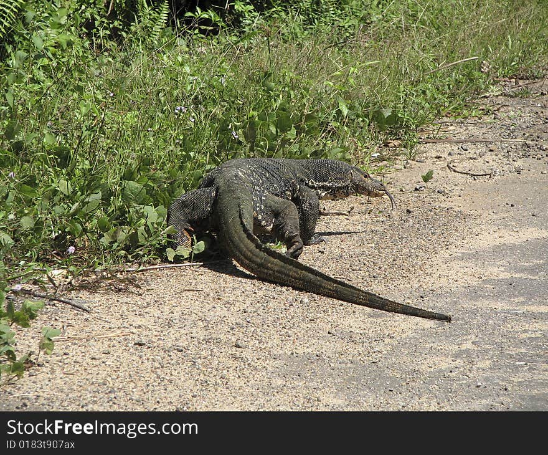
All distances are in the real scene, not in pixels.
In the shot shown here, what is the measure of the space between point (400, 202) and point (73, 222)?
4466 millimetres

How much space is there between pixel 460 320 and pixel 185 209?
8.88 ft

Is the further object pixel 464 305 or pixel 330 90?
pixel 330 90

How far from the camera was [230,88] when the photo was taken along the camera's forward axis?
45.6 feet

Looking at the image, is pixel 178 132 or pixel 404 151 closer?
pixel 178 132

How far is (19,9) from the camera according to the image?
49.1ft

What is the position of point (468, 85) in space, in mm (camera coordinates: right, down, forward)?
(2460, -1791, 18937)

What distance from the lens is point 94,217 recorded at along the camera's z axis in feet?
32.4

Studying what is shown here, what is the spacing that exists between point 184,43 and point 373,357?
8.58 meters

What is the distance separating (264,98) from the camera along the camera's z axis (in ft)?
45.3

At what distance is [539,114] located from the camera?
18078 mm

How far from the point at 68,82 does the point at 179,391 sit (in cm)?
645

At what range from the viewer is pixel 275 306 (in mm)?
9031

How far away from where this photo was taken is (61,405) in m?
6.37

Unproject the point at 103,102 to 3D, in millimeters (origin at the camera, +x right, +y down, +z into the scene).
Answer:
(-1395, -1019, 12227)

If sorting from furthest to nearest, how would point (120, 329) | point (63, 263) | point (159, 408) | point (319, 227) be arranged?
point (319, 227)
point (63, 263)
point (120, 329)
point (159, 408)

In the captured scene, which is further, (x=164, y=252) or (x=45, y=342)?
(x=164, y=252)

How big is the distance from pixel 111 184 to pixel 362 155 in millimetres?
5117

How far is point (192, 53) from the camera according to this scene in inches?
640

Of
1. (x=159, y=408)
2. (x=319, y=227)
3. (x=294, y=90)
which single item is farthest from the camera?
(x=294, y=90)

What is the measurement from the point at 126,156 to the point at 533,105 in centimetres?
905

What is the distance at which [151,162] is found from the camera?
37.4 ft
